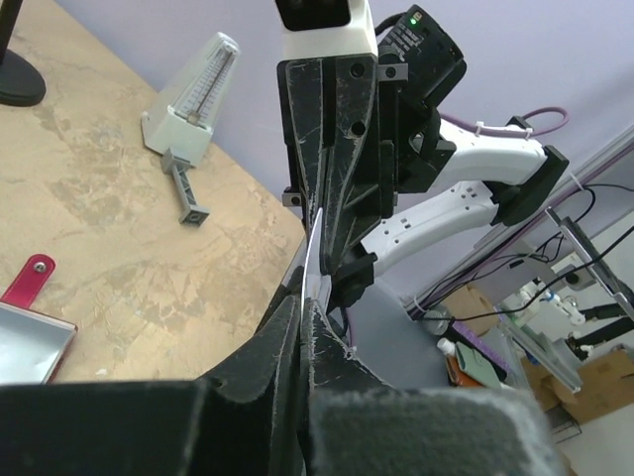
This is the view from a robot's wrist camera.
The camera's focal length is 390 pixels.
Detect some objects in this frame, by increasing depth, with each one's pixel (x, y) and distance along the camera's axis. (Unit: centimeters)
- gray plastic bracket: [172, 163], 58.8 cm
- white metronome: [183, 116], 60.6 cm
- green pouch: [475, 365], 79.3 cm
- cardboard box: [467, 301], 88.7 cm
- cardboard box: [607, 387], 236.2 cm

